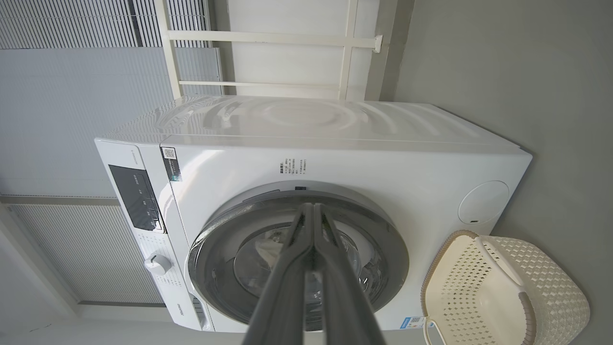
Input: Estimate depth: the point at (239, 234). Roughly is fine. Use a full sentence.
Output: The distance between the camera and the point at (239, 234) comes out to 44 cm.
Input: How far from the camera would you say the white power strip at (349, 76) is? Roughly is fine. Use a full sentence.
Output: There isn't a white power strip in this view.
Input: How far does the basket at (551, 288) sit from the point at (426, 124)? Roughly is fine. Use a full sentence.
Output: The distance separating the point at (426, 124) and the basket at (551, 288) is roughly 35 cm.
